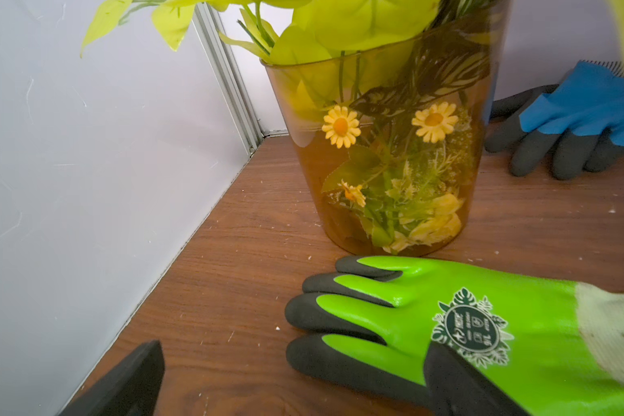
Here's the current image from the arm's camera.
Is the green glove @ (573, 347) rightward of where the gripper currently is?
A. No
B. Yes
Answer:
B. Yes
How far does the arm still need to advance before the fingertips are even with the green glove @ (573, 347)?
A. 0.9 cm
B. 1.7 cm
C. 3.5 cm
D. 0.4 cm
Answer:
C. 3.5 cm
